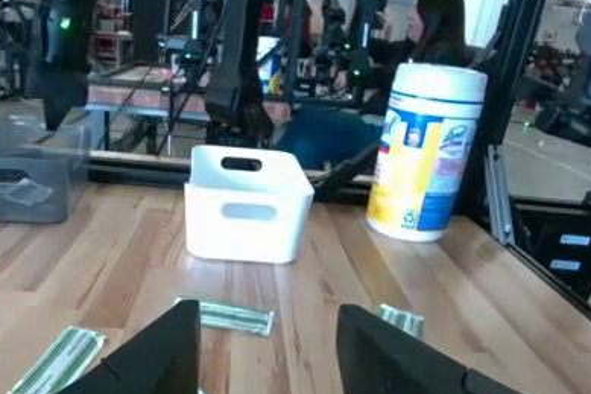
The distance separating the strip near (70,353) from the fingertips is 30.2 cm.
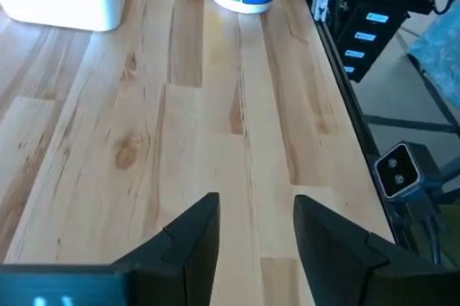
The distance separating the white bin near (89,12) from the fingertips is 33.6 cm.
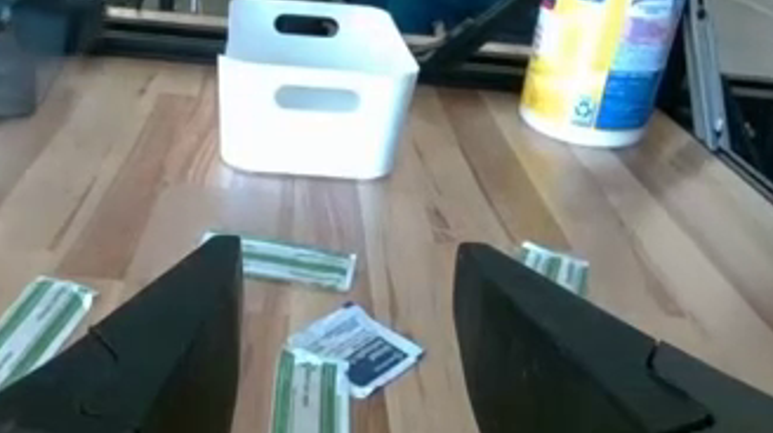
The distance separating the strip near (41,318) from the fingertips is 30.3 cm.
